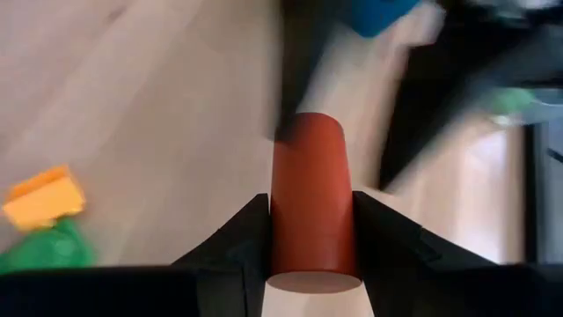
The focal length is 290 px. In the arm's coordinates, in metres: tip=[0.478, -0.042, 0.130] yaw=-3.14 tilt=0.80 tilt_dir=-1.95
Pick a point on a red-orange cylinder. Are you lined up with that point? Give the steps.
Red-orange cylinder: pixel (311, 203)
Spot straight below the gripper: (305, 206)
Offset right in the image ≈ -0.008 m, ignoring height (the point only appears right of the landing spot because of the viewpoint)
Offset up in the image ≈ -0.004 m
Image right, in the arm's axes = (cos(yaw), sin(yaw)) = (cos(-3.14), sin(-3.14)) = (-1.000, -0.002)
Image up, in the arm's axes = (-sin(yaw), cos(yaw)) = (0.002, -1.000)
Move = offset right × image right + offset up × image up = -0.008 × (-1.000, -0.002) + (-0.004) × (0.002, -1.000) = (0.008, 0.004) m
Goal = tip + move = (0.478, -0.042) + (0.008, 0.004) = (0.486, -0.038) m
Distance to move = √(0.008² + 0.004²) = 0.009 m
Lined up (within 0.02 m)? 0.009 < 0.02, so yes
